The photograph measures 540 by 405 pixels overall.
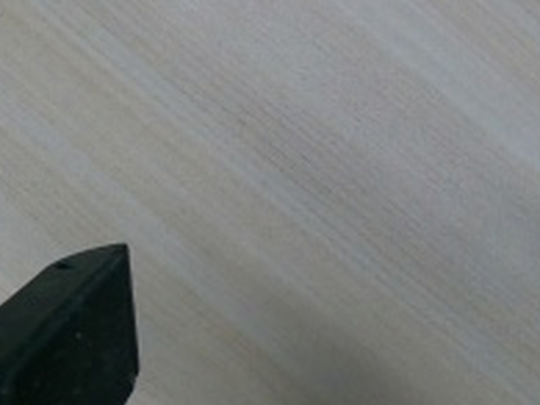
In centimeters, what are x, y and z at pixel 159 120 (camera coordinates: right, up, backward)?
(-2.7, 2.0, -15.7)

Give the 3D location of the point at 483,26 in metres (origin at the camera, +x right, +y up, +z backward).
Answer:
(0.059, 0.048, -0.164)

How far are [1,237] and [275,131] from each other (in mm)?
71

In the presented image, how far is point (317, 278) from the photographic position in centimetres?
14.8

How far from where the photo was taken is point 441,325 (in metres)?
0.146

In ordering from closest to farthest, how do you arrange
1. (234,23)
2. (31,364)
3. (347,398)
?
(31,364)
(347,398)
(234,23)

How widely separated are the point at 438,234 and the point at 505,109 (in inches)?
1.55

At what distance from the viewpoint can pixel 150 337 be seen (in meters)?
0.145

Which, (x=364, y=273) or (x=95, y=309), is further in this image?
(x=364, y=273)

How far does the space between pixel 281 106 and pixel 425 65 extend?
0.041 meters

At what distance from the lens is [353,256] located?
150 mm

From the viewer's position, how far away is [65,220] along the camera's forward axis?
0.151m

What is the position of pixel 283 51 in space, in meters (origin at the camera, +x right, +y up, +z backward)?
(0.004, 0.039, -0.161)

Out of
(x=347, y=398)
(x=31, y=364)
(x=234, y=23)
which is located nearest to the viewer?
(x=31, y=364)

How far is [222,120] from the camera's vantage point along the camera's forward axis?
0.157 metres

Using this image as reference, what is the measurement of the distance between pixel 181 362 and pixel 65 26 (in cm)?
9.0

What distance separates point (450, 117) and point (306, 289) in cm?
5.9

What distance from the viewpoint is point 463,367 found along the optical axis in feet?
0.472

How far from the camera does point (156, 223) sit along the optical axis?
15.1cm

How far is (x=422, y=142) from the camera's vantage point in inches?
6.15

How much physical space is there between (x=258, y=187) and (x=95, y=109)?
45mm

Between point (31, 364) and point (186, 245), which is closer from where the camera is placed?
point (31, 364)

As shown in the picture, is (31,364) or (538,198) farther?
(538,198)
